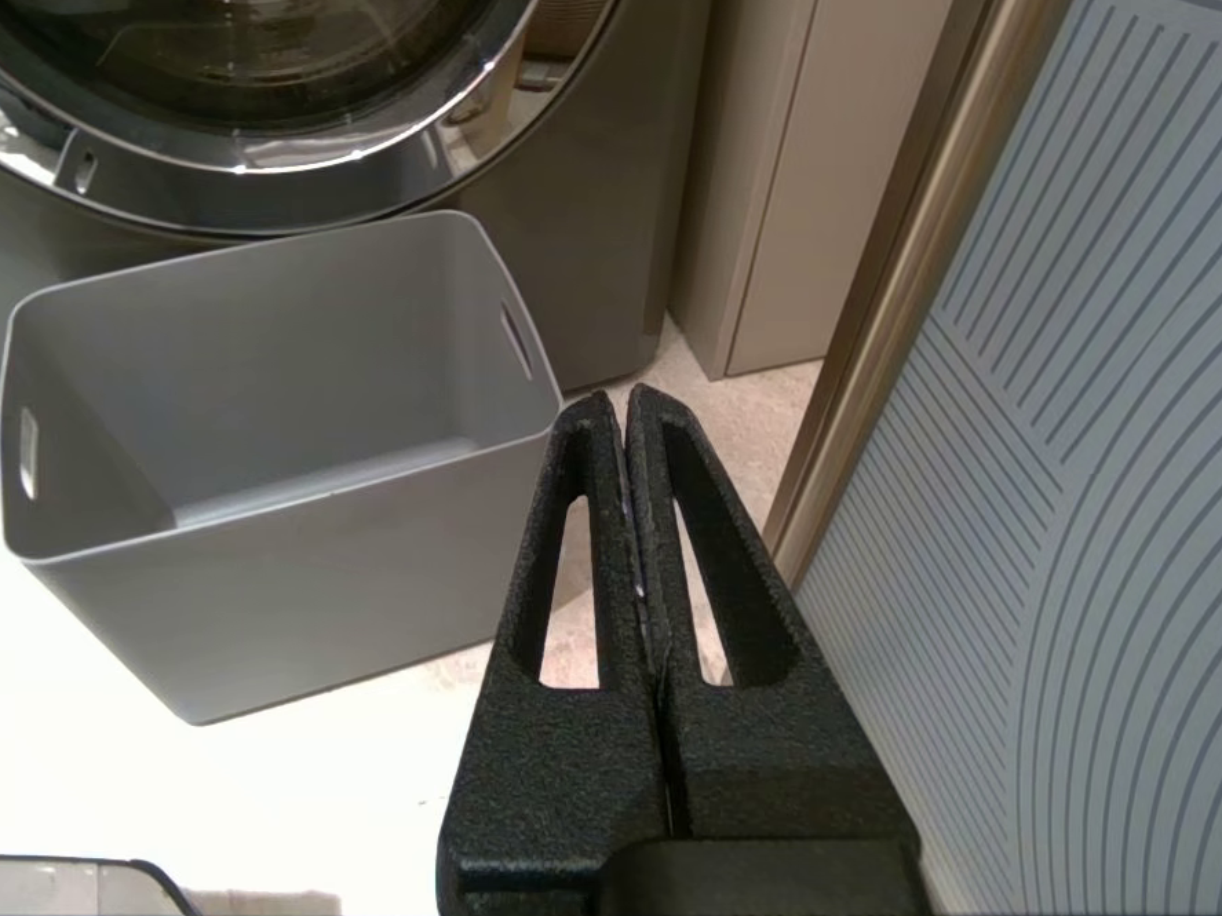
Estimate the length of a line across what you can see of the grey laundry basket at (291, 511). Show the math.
Real size: about 36.4 cm
Edges: (234, 248), (330, 685)
Apparent size = sqrt((330 - 234)^2 + (685 - 248)^2) = 447 px
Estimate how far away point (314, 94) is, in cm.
63.0
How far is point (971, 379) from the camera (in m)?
0.44
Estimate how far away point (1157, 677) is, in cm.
35.9
